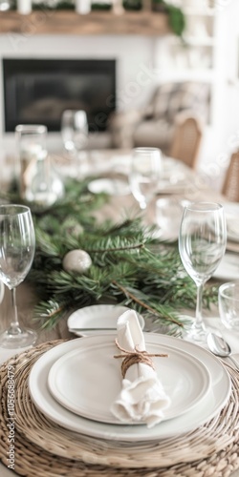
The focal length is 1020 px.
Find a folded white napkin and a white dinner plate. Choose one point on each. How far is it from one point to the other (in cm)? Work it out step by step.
Folded white napkin: at (138, 380), depth: about 141.6 cm
White dinner plate: at (130, 430), depth: about 139.4 cm
Difference across the image: about 6.7 cm
Depth difference = 141.6 - 139.4 = 2.2 cm
Distance = sqrt(difference across the image^2 + depth difference^2) = sqrt(6.7^2 + 2.2^2) = 7.1 cm
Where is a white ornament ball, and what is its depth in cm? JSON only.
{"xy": [76, 261], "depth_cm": 192.0}
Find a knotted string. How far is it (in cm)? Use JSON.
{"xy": [136, 358], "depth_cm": 150.6}
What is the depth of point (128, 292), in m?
1.870
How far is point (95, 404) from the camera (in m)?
1.450
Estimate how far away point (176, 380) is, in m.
1.512
